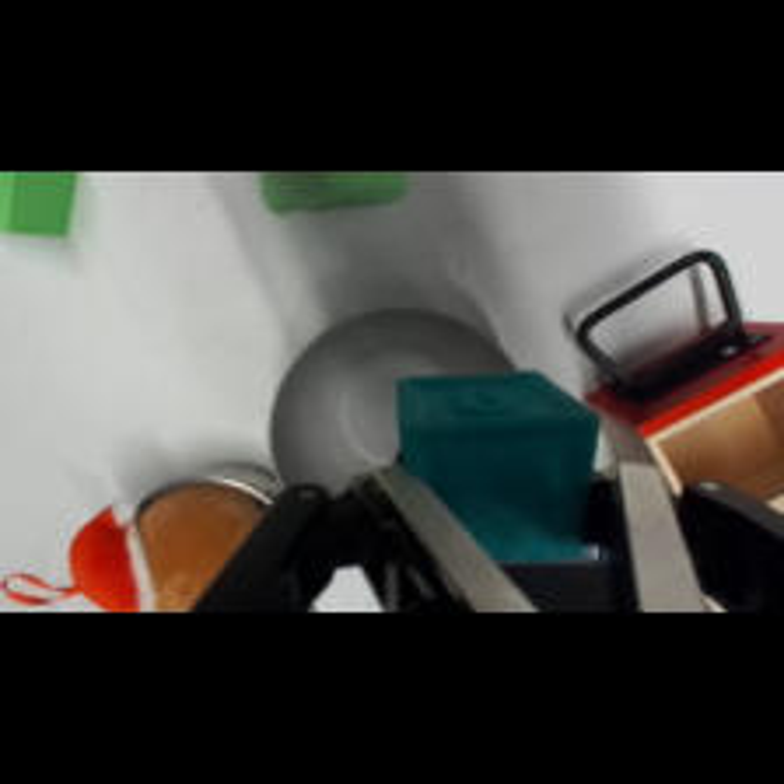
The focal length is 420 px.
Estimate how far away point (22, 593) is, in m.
0.37
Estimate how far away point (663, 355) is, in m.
0.32
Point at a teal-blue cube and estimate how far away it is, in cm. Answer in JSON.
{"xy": [512, 456], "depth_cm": 11.6}
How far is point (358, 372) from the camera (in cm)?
31.4
